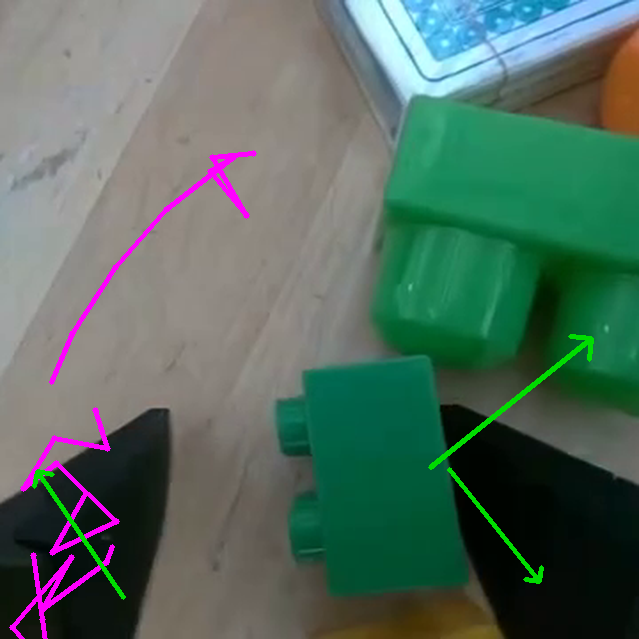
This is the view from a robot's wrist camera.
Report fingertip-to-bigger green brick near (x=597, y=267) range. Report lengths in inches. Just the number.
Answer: 2.2
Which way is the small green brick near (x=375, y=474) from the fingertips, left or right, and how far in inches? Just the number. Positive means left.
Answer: -0.3
